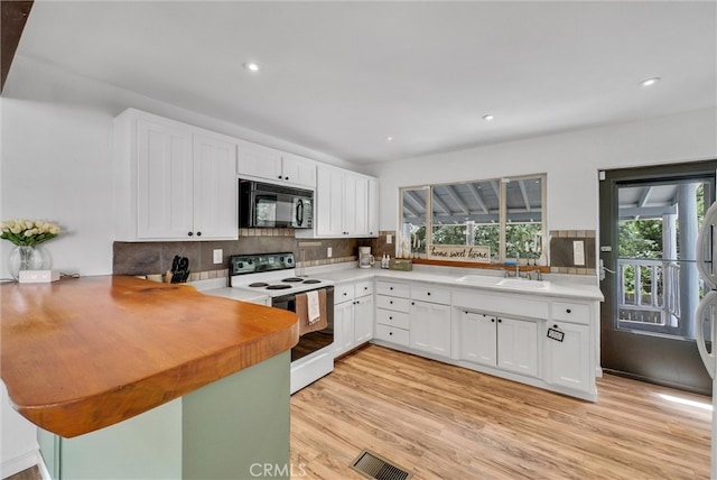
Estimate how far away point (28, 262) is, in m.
1.74
